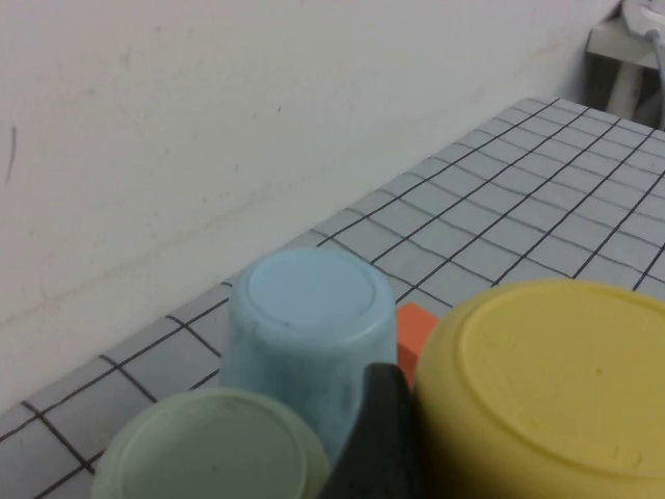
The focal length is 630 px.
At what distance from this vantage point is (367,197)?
0.641m

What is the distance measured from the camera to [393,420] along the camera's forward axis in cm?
9.4

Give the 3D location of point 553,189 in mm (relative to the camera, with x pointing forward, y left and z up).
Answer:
(694, -238, 73)

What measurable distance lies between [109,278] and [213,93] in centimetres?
14.2

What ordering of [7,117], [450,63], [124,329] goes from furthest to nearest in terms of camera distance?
[450,63] > [124,329] > [7,117]

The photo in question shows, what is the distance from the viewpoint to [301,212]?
1.835 feet

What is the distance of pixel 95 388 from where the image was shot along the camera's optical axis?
16.78 inches

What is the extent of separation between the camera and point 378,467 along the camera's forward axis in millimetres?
82

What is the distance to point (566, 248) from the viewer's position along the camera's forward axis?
59.4 centimetres

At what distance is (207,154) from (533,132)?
519mm

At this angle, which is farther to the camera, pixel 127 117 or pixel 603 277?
pixel 603 277

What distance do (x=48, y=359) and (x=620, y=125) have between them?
774mm

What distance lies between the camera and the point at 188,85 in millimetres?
408

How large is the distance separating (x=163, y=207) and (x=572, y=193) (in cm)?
45.2

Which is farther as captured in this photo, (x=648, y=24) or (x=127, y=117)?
(x=648, y=24)

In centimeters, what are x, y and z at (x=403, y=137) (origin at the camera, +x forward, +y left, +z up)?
(63.9, -6.9, 12.0)

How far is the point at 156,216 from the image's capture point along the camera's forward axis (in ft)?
1.423

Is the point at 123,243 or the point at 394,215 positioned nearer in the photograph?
the point at 123,243

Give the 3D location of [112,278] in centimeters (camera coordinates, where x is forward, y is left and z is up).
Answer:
(42.7, 15.0, -1.5)

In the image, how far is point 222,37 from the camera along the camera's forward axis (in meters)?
0.414

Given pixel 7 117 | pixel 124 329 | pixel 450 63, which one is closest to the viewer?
pixel 7 117

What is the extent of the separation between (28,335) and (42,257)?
5.1cm

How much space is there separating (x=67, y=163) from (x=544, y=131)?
0.636 meters
